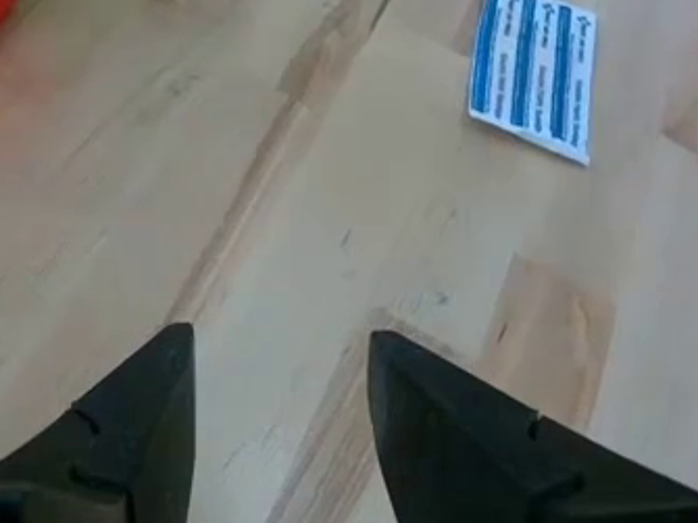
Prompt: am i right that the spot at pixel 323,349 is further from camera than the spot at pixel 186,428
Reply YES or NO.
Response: YES.

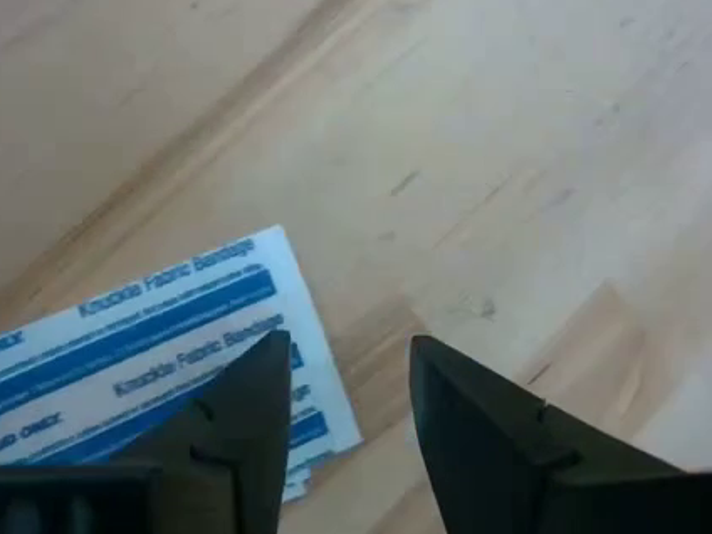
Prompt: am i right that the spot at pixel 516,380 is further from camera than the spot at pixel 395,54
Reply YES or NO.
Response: YES.

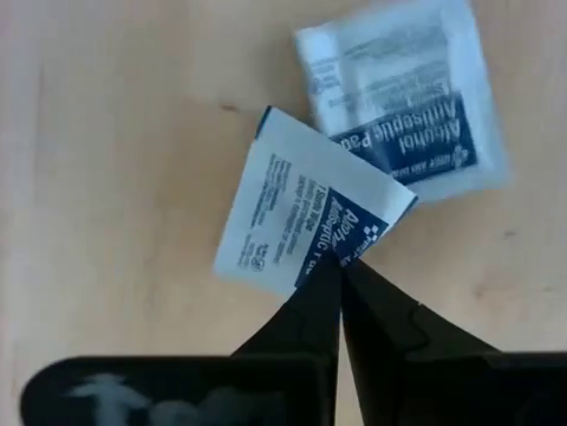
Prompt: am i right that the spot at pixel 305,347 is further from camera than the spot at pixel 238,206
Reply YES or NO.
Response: NO.

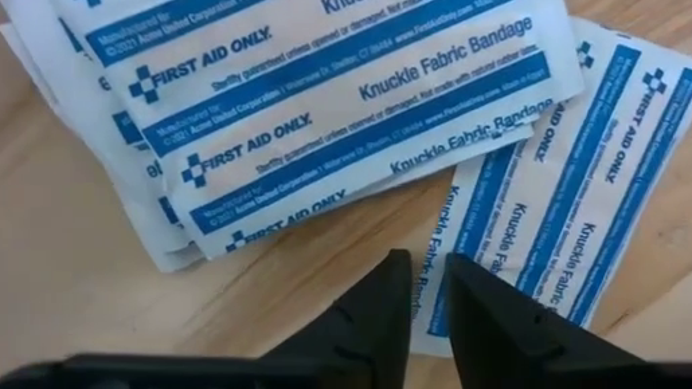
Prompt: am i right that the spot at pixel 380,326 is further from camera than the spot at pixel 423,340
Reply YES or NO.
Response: NO.

